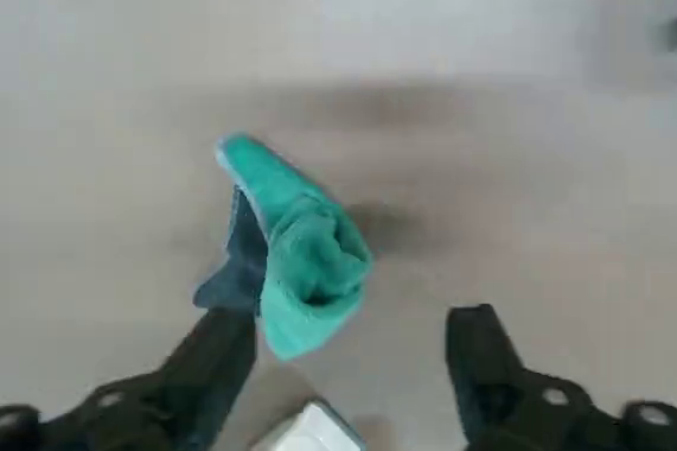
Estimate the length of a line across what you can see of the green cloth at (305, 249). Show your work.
Actual size ~ 12.1 cm
Opposite edges: (281, 159), (329, 337)
Size in the image = sqrt((329 - 281)**2 + (337 - 159)**2) = 184 px
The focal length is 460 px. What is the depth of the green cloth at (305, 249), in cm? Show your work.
Depth = focal length * actual size / size in the image = 460 * 12.1 / 184 = 30.2 cm
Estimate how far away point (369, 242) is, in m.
0.321
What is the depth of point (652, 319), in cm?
32.8
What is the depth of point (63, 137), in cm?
31.0
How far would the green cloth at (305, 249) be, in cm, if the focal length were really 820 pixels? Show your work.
Depth = focal length * actual size / size in the image = 820 * 12.1 / 184 = 53.9 cm
